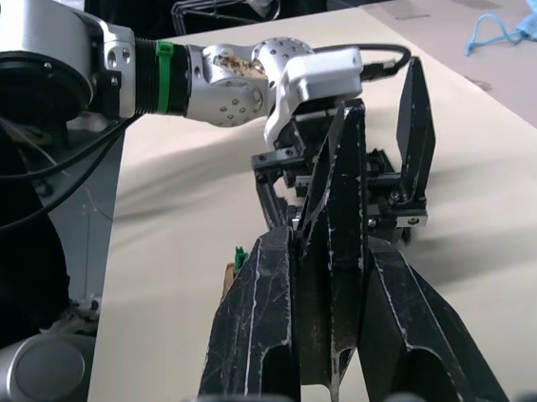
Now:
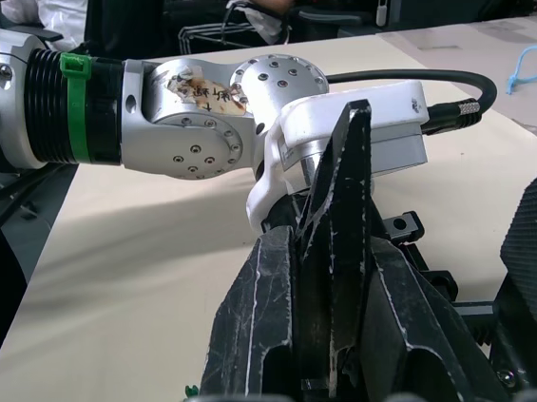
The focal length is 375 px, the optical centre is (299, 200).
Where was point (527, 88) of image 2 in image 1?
[483, 50]
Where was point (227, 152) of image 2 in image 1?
[253, 104]
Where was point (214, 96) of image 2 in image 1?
[243, 67]
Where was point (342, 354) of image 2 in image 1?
on the gripper
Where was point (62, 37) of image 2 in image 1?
hidden
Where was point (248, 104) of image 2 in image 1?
[265, 70]
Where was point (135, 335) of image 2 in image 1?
[198, 228]
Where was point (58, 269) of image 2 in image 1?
[135, 196]
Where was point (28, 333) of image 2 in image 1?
[127, 232]
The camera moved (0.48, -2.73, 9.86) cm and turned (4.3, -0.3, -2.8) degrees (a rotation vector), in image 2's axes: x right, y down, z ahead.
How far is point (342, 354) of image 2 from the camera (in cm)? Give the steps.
Match in image 1: it moves with the camera, so can't triangulate
Depth: about 8.0 cm
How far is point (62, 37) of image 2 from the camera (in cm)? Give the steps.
Match in image 1: hidden, so can't triangulate
Depth: about 118.3 cm
